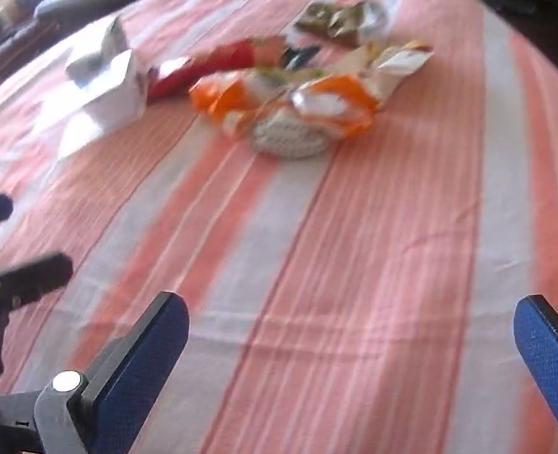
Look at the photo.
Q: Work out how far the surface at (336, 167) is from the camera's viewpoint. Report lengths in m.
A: Roughly 0.216 m
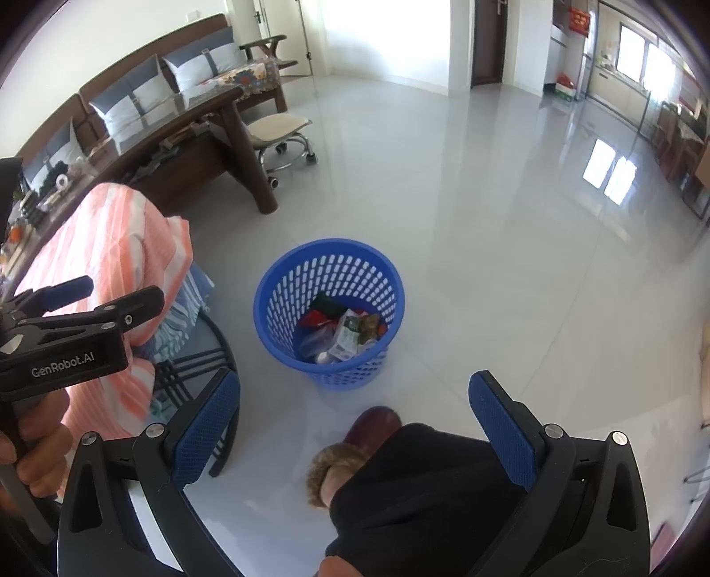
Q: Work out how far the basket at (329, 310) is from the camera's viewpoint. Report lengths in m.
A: Roughly 0.631 m
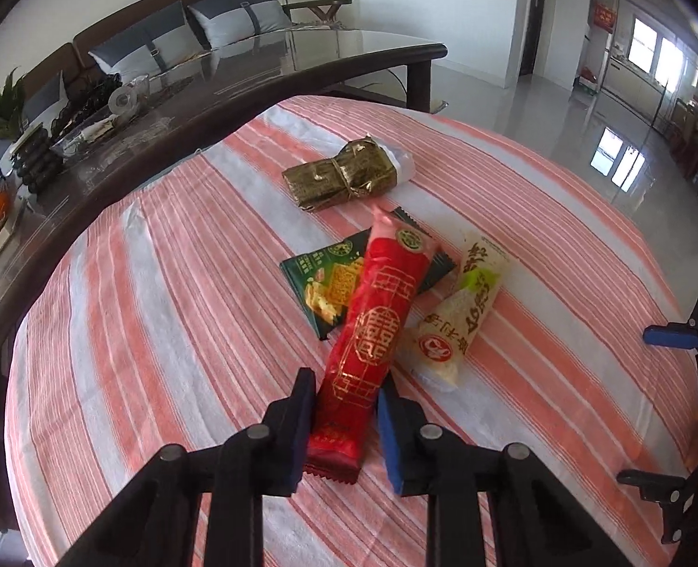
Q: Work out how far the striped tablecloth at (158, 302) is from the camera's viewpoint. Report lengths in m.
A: Roughly 0.167 m
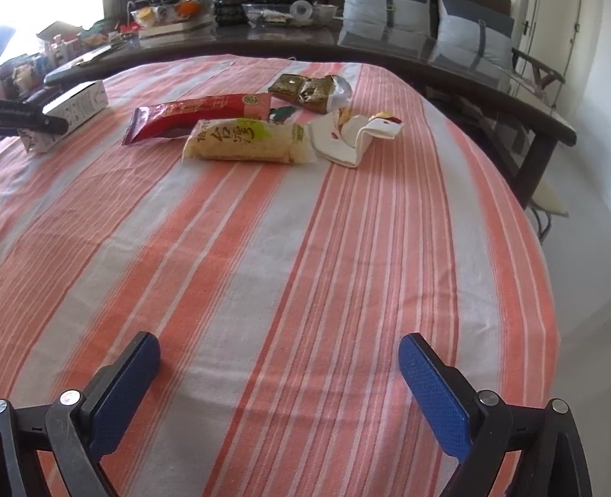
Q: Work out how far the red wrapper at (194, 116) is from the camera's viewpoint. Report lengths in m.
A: Roughly 0.196 m
